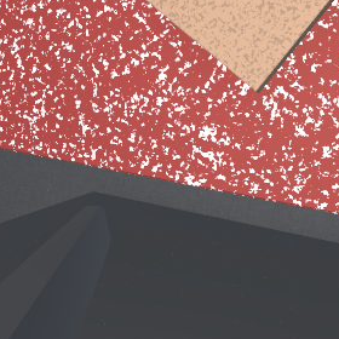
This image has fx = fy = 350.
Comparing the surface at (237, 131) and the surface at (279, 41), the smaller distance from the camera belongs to the surface at (279, 41).
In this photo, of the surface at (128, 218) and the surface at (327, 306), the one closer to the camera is the surface at (327, 306).
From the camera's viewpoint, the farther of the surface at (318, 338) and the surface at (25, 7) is the surface at (318, 338).
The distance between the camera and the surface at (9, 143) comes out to 40.9 cm.
